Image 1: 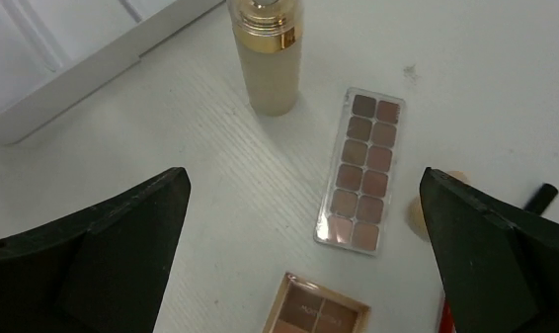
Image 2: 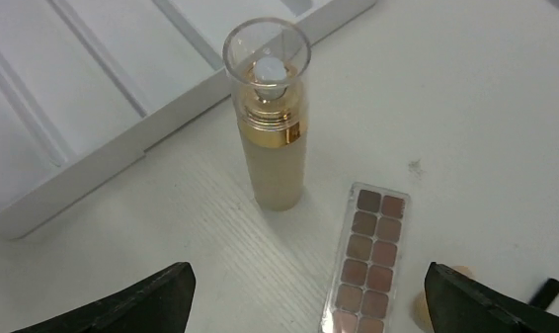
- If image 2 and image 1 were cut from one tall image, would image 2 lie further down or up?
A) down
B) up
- B) up
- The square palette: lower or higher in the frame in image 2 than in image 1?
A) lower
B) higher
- A) lower
